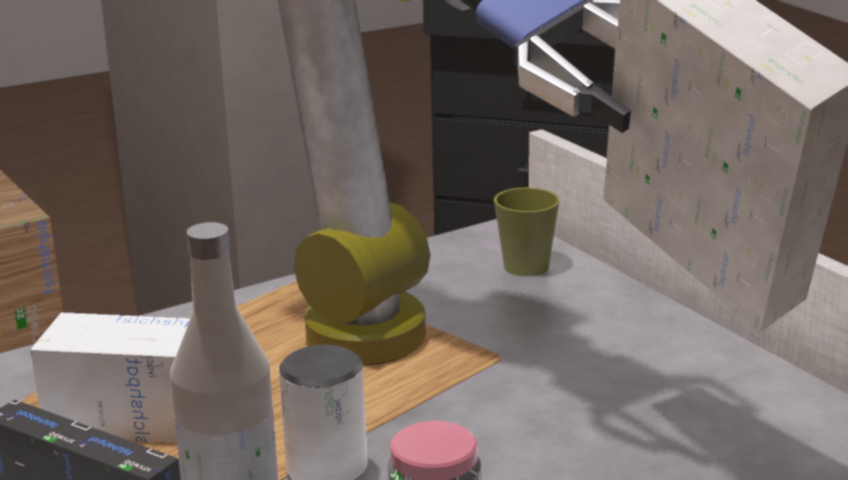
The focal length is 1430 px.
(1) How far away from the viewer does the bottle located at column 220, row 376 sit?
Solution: 106cm
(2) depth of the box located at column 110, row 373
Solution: 133cm
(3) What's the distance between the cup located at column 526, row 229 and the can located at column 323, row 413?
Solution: 48cm
